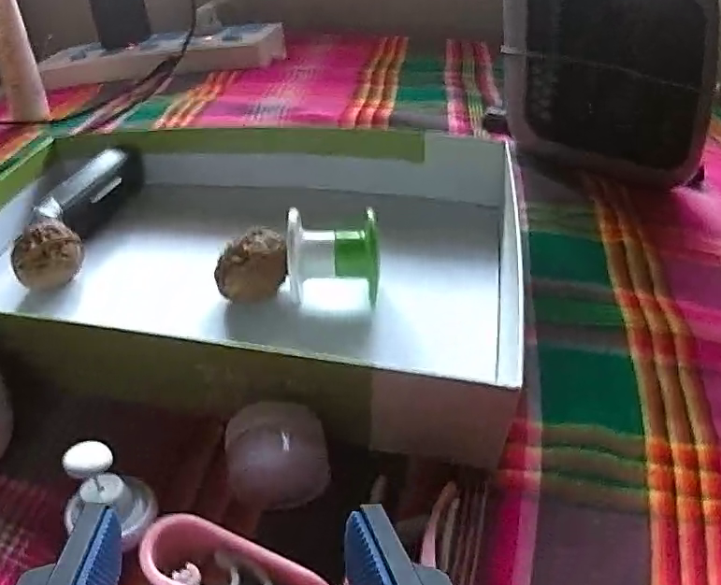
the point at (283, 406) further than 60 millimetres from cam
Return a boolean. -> True
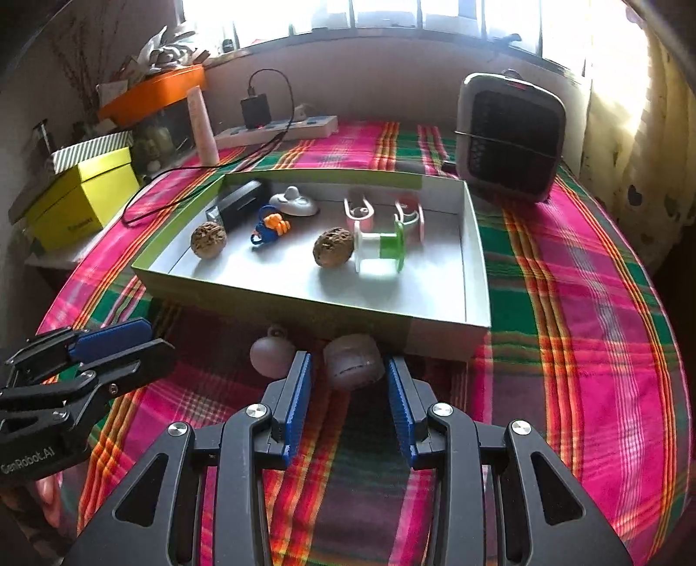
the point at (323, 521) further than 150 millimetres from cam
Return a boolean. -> False
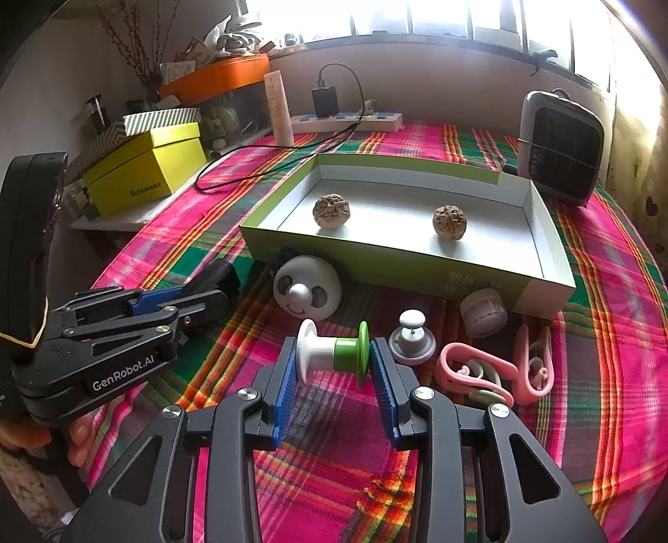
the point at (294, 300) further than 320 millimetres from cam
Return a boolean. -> False
